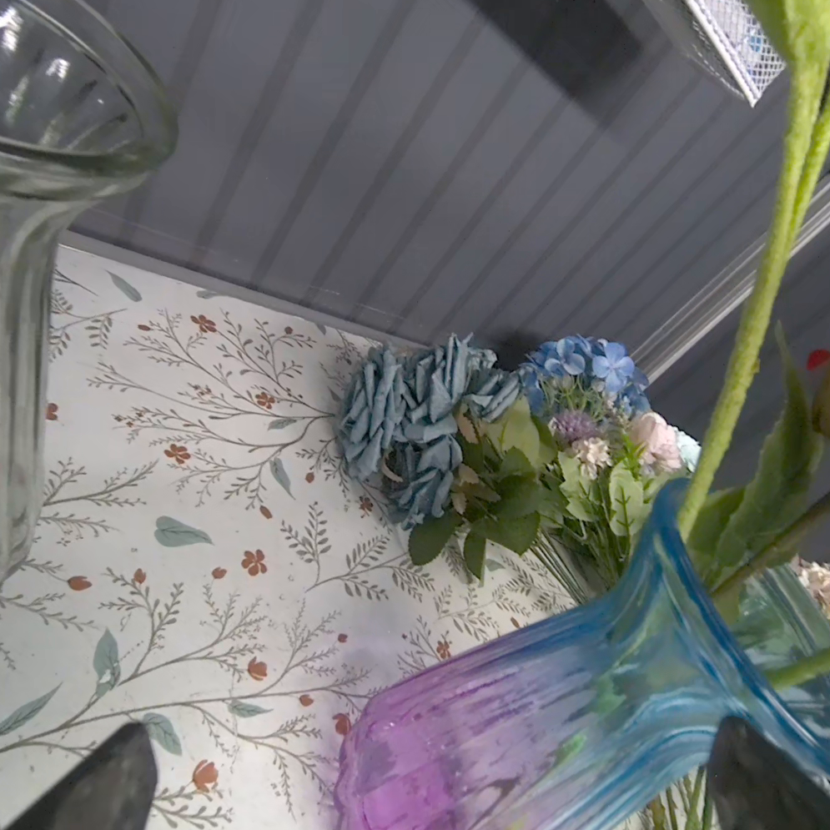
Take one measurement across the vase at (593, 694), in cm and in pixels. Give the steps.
Actual span: about 22.5 cm
Edge pixels: (336, 787), (820, 614)
Span in pixels = sqrt((820 - 336)^2 + (787 - 614)^2) = 514 px
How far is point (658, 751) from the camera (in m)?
0.19
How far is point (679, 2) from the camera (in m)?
0.34
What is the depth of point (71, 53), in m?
0.16
